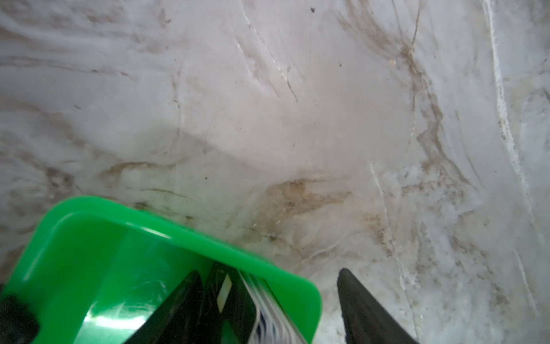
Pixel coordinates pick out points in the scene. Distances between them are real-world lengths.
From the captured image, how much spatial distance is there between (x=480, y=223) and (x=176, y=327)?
221 mm

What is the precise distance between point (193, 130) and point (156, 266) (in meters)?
0.067

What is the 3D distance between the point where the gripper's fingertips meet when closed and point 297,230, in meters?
0.031

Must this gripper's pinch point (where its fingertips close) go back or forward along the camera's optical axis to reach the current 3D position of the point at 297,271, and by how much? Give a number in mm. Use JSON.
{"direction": "forward", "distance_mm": 21}

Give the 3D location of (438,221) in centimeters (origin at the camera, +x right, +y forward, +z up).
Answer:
(12.5, 14.4, -3.5)

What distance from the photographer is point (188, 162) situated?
101mm

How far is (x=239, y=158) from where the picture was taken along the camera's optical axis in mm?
107

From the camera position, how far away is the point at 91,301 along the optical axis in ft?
0.292

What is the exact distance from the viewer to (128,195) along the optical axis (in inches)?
3.70

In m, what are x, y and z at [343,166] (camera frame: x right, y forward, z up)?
(0.047, 0.124, 0.002)

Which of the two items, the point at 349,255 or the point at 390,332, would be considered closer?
the point at 390,332

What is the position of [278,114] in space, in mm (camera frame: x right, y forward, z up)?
(5, 113, 31)

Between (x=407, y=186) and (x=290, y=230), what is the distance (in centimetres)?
9.1

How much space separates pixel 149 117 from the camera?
9.6 centimetres

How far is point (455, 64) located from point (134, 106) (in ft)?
0.726

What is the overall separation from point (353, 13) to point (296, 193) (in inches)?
4.56

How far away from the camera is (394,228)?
0.440 feet

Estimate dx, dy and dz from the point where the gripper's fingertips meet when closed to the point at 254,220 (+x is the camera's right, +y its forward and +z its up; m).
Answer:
(-0.010, 0.014, 0.024)

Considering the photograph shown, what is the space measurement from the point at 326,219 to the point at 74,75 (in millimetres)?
147

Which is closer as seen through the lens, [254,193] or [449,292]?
[254,193]

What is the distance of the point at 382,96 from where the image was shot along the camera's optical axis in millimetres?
131

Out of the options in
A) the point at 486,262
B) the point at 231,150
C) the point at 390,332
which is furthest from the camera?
the point at 486,262

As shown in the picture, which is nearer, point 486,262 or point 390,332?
point 390,332

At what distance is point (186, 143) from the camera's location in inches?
3.96

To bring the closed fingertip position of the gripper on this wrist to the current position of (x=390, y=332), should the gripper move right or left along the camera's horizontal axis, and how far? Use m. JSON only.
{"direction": "right", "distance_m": 0.037}

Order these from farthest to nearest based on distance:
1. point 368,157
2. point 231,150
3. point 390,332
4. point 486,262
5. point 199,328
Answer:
point 486,262
point 368,157
point 231,150
point 199,328
point 390,332

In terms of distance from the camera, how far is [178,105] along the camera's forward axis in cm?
10.0
